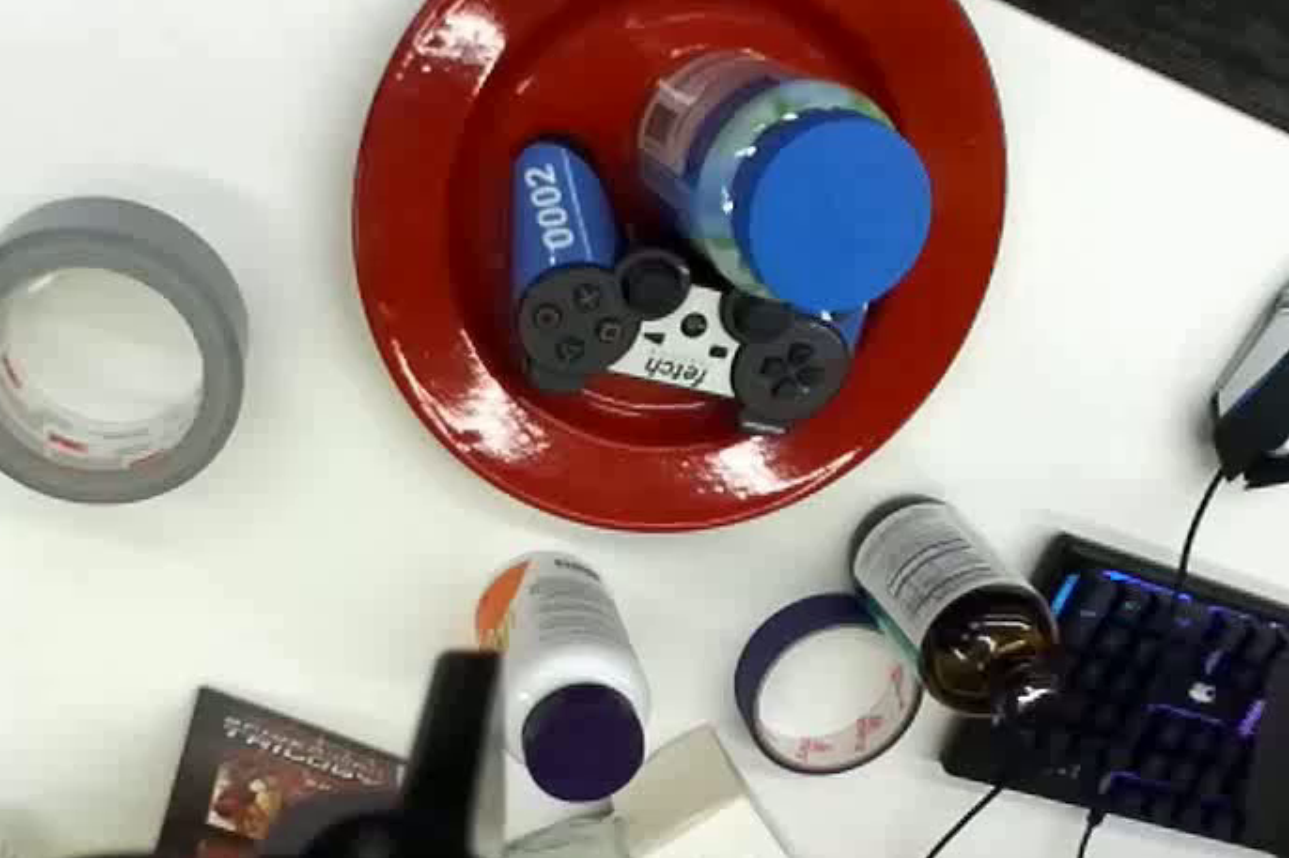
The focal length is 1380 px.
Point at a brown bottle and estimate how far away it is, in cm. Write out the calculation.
Position in the image: (940, 581)
Endpoints: (908, 652), (999, 561)
Size in the image = sqrt((999 - 908)**2 + (652 - 561)**2) = 129 px
Real size ~ 5.2 cm
Distance = focal length * real size / size in the image = 1380 * 5.2 / 129 = 55.6 cm
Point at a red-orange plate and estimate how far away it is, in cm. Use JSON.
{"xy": [442, 310], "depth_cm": 52.6}
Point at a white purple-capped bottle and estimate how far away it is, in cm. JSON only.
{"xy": [568, 648], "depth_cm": 53.3}
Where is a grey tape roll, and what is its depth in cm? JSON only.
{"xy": [85, 235], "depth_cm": 47.0}
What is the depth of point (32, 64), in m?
0.48
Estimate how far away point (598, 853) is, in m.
0.65
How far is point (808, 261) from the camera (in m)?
0.42
